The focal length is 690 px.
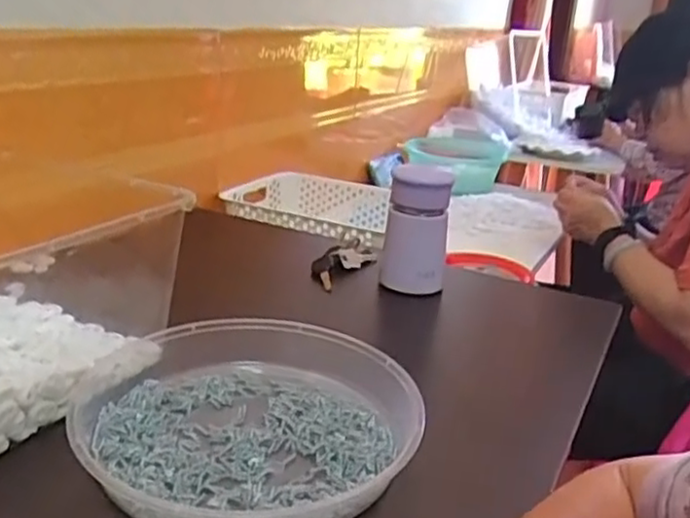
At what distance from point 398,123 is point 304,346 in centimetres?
139.9

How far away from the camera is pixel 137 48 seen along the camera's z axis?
0.951 m

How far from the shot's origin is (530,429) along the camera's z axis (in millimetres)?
914

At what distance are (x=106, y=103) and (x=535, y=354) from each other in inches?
24.15

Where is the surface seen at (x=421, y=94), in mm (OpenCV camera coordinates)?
(202, -430, 1805)

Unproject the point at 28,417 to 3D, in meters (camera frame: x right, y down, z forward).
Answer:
(-0.216, 0.108, 0.469)

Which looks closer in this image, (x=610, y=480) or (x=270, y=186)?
(x=610, y=480)

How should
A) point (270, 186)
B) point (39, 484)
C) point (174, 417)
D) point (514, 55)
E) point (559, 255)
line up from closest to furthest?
1. point (39, 484)
2. point (174, 417)
3. point (270, 186)
4. point (559, 255)
5. point (514, 55)

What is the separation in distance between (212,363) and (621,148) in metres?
1.521

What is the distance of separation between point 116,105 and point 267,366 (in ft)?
1.542

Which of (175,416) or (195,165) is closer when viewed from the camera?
(175,416)

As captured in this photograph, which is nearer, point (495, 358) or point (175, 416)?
point (175, 416)

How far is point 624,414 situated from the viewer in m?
1.021

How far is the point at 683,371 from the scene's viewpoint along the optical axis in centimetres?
98.6

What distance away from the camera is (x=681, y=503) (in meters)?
0.303

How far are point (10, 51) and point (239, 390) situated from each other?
1.565ft

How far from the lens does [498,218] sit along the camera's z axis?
55.04 inches

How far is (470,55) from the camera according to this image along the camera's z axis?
7.044 feet

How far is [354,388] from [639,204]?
1640mm

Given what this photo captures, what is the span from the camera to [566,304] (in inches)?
30.63

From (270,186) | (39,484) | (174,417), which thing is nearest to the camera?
(39,484)

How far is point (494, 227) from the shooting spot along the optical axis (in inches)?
53.12

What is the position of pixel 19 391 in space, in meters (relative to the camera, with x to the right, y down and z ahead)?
(-0.216, 0.088, 0.457)
